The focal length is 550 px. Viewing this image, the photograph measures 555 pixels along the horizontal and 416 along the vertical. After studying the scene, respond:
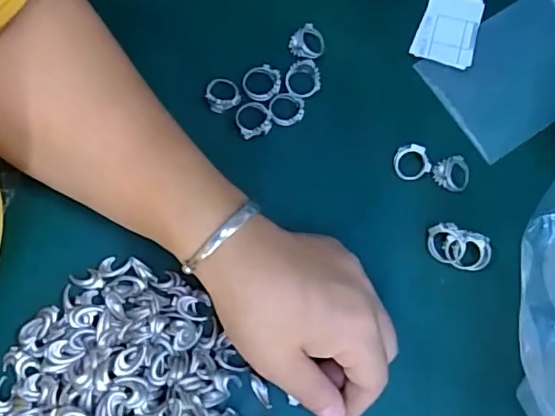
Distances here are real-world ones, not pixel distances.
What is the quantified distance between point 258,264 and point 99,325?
0.103m

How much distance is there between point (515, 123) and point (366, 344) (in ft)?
0.617

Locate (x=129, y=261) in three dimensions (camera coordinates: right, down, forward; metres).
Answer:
(-0.086, 0.031, 0.310)

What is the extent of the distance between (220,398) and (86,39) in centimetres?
20.5

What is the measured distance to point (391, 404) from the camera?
317 mm

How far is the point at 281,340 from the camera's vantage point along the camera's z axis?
0.867 ft

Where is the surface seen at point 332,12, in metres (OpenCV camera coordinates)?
(0.035, -0.128, 0.367)

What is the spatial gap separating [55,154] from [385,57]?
0.218 meters

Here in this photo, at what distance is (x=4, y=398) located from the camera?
0.929 ft

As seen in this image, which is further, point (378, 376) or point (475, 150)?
point (475, 150)

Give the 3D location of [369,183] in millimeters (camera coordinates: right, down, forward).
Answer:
(56, -15, 345)

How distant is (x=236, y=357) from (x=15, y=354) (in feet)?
0.400

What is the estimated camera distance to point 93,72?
268mm

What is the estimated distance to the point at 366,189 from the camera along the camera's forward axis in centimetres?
34.3

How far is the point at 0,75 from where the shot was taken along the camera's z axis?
0.824 feet

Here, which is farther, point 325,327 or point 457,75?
point 457,75

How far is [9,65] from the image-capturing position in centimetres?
25.1

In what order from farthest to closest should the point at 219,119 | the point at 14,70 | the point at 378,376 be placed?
the point at 219,119 → the point at 378,376 → the point at 14,70

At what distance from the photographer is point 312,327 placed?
0.259 m

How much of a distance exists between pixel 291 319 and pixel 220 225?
0.056 m

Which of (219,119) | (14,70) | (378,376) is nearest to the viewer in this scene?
(14,70)

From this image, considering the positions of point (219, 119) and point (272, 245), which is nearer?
point (272, 245)

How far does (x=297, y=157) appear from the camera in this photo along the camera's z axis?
1.129 ft
